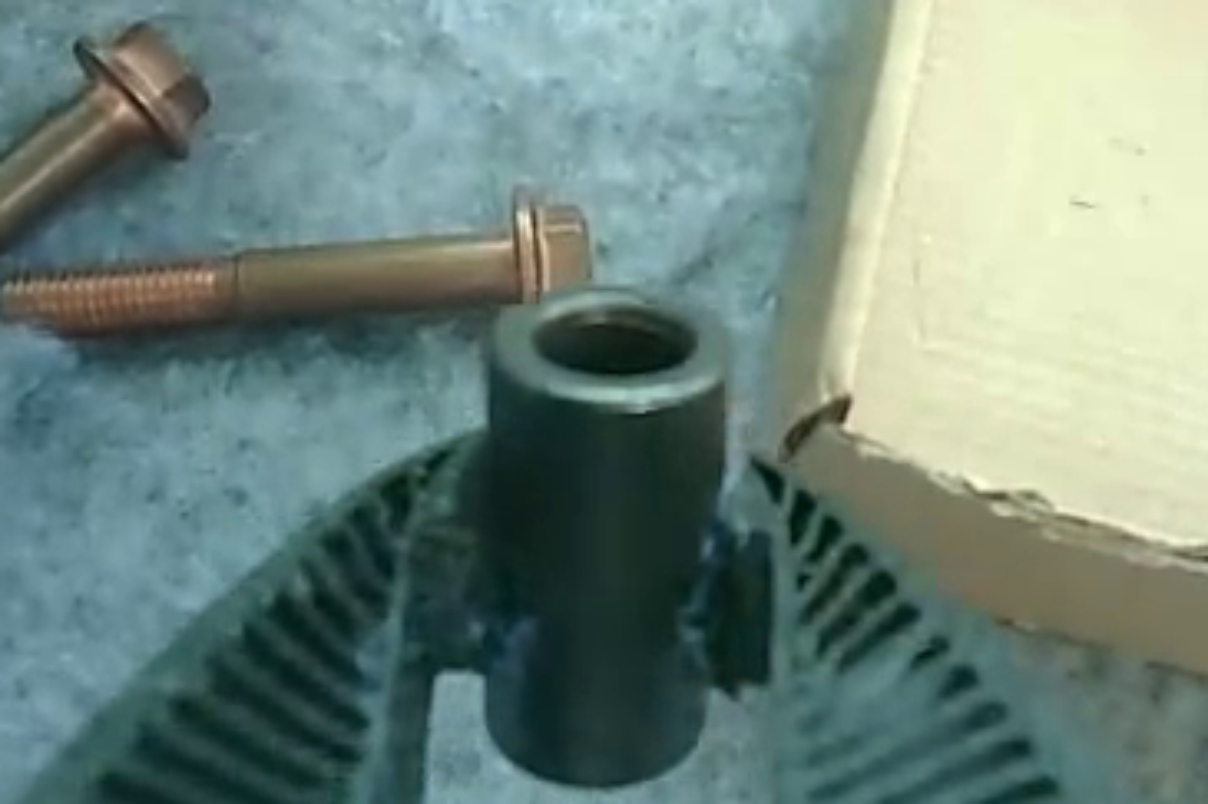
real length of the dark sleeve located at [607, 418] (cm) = 4
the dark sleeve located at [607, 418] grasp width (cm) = 2
